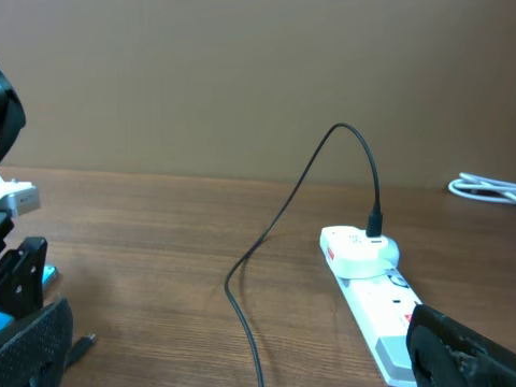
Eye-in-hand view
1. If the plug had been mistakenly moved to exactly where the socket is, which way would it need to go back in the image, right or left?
left
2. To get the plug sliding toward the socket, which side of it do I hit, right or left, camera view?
left
